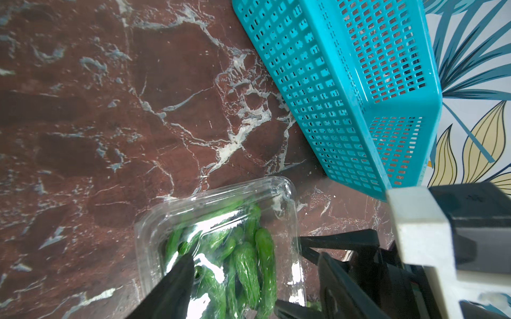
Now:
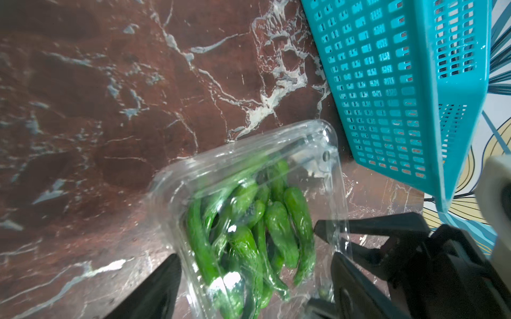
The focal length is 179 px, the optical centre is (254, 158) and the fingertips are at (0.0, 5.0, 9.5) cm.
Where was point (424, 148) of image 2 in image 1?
[375, 173]
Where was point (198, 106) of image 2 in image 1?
[172, 152]
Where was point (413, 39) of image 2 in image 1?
[342, 96]
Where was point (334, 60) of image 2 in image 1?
[291, 97]
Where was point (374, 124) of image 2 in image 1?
[335, 153]
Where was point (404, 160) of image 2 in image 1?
[365, 182]
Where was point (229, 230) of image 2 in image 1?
[200, 264]
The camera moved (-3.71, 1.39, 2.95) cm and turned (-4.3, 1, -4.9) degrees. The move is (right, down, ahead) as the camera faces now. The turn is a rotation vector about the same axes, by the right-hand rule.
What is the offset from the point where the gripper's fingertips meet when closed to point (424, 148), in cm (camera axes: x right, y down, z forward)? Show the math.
Match in image 1: (375, 173)
Lens distortion: small
Corrected for the turn = (375, 173) rotated by (4.3, -1, 4.9) degrees = (369, 169)
Parallax in x = 369 - 424 = -55 px
Pixels from centre = 369 - 254 = 115 px
Depth = (focal length * move right - pixels from centre * move ahead) / parallax = (179 * (-3.71) - 115 * 2.95) / (-55) = (-664.09 - 339.25) / (-55) = -1003.34 / (-55) = 18.2 cm
Right of the camera = (x - centre x) * depth / focal length = (424 - 254) * 18.2 / 179 = 17.3 cm
Down from the camera = (y - centre y) * depth / focal length = (148 - 158) * 18.2 / 179 = -1.0 cm
From the fingertips = (right, down, depth) - fingertips = (17.3, -1.0, 18.2) - (0.0, 5.0, 9.5) = (17.3, -6.0, 8.7) cm
Is that point where the fingertips would close? no
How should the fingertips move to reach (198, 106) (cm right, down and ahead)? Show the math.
Match in image 1: (172, 152)
Lens distortion: small
Corrected for the turn = (172, 152) rotated by (4.3, -1, 4.9) degrees = (169, 131)
Parallax in x = 169 - 198 = -29 px
Pixels from centre = 169 - 254 = -85 px
Depth = (focal length * move right - pixels from centre * move ahead) / parallax = (179 * (-3.71) - (-85) * 2.95) / (-29) = (-664.09 - (-250.75)) / (-29) = -413.34 / (-29) = 14.3 cm
Right of the camera ~ -4.5 cm
Down from the camera ~ -3.9 cm
From the fingertips = (right, down, depth) - fingertips = (-4.5, -3.9, 14.3) - (0.0, 5.0, 9.5) = (-4.5, -8.9, 4.8) cm
Is that point where the fingertips would close? no
